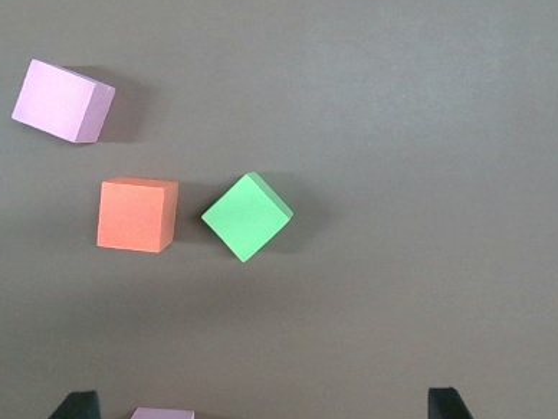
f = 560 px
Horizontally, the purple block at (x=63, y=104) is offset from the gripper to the left.
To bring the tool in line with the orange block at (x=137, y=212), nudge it left.
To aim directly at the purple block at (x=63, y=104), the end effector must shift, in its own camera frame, up.
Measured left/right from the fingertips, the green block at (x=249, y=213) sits 3.5 centimetres to the left.
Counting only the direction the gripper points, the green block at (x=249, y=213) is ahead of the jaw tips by 35.8 centimetres.
